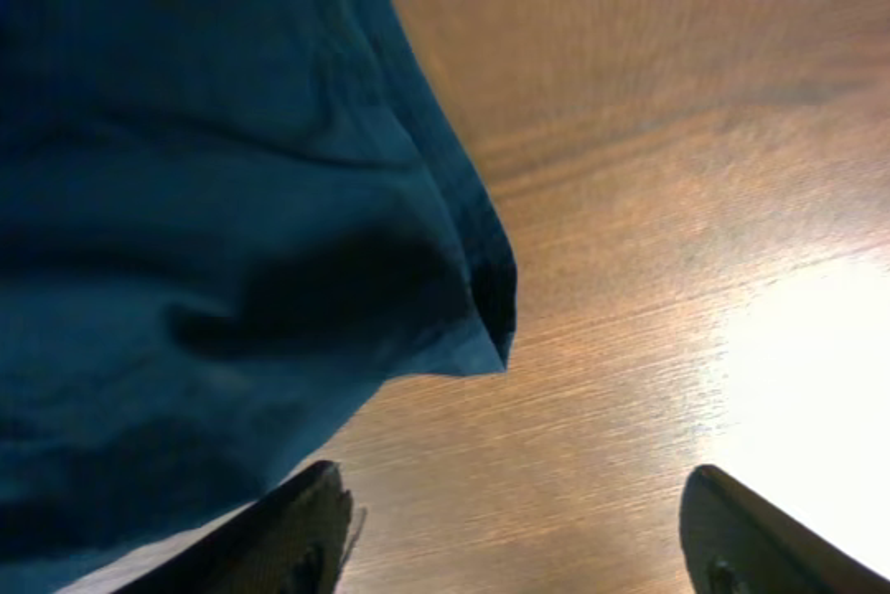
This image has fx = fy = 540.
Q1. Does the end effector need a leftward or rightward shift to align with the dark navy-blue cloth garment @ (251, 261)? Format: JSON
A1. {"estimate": "left"}

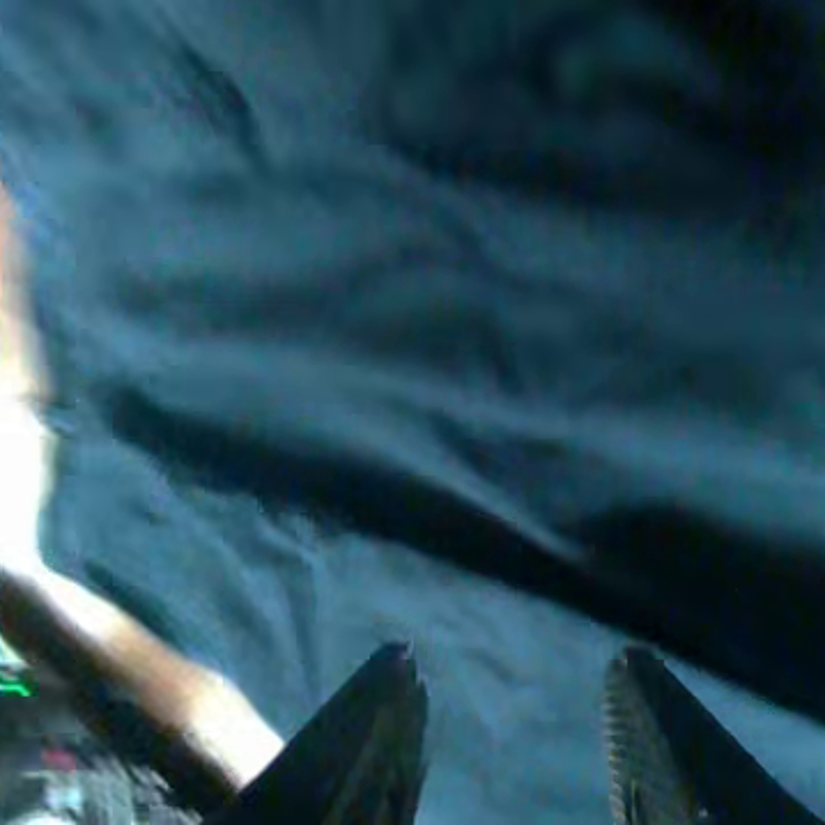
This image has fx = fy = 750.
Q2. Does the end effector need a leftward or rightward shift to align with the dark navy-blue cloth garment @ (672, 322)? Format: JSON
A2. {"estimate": "right"}

